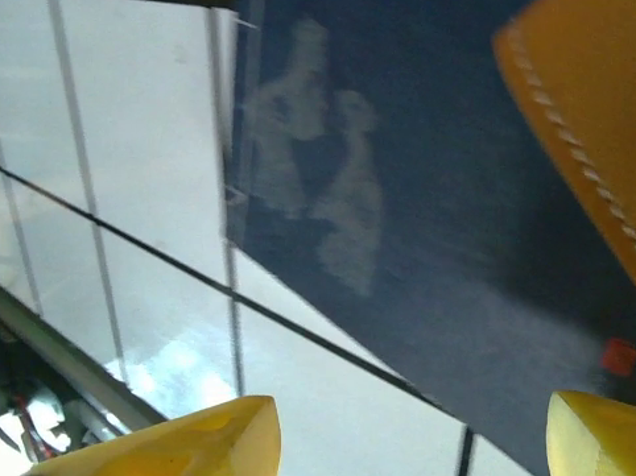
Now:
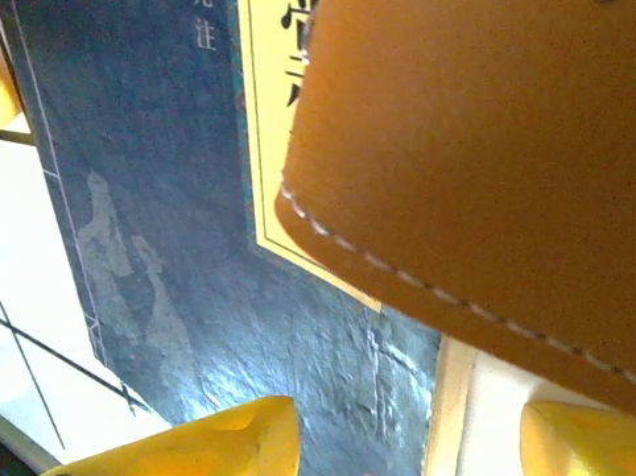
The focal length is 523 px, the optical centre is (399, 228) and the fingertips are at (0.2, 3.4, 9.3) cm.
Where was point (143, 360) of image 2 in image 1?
[296, 236]
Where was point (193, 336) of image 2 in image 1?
[391, 204]
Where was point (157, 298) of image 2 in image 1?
[349, 162]
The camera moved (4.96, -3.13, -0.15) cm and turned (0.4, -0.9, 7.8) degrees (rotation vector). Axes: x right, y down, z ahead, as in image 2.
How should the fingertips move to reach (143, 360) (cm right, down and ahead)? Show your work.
Match in image 1: (296, 236)
Lens distortion: small
Corrected for the turn = (296, 236) rotated by (-0.4, 0.9, -7.8) degrees = (307, 253)
Shift in x = 307 − 143 = 164 px
Pixels from centre = 307 − 399 = -92 px
Depth = (focal length × move right − pixels from centre × move ahead) ÷ shift = (523 × 4.96 − (-92) × (-0.15)) ÷ 164 = (2594.08 − 13.8) ÷ 164 = 2580.28 ÷ 164 = 15.7 cm
Right of the camera = (x − centre x) × depth ÷ focal length = (143 − 399) × 15.7 ÷ 523 = -7.7 cm
Down from the camera = (y − centre y) × depth ÷ focal length = (360 − 228) × 15.7 ÷ 523 = 4.0 cm
From the fingertips = (right, down, depth) − fingertips = (-7.7, 4.0, 15.7) − (0.2, 3.4, 9.3) = (-7.9, 0.6, 6.4) cm
Would the fingertips close on that exact spot? no
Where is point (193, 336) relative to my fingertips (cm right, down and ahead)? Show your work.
Match in image 1: (391, 204)
Lens distortion: small
Corrected for the turn = (391, 204) rotated by (-0.4, 0.9, -7.8) degrees = (396, 208)
Shift in x = 396 − 193 = 203 px
Pixels from centre = 396 − 399 = -3 px
Depth = (focal length × move right − pixels from centre × move ahead) ÷ shift = (523 × 4.96 − (-3) × (-0.15)) ÷ 203 = (2594.08 − 0.45) ÷ 203 = 2593.63 ÷ 203 = 12.8 cm
Right of the camera = (x − centre x) × depth ÷ focal length = (193 − 399) × 12.8 ÷ 523 = -5.0 cm
Down from the camera = (y − centre y) × depth ÷ focal length = (336 − 228) × 12.8 ÷ 523 = 2.6 cm
From the fingertips = (right, down, depth) − fingertips = (-5.0, 2.6, 12.8) − (0.2, 3.4, 9.3) = (-5.2, -0.8, 3.5) cm
Would the fingertips close on that exact spot? no
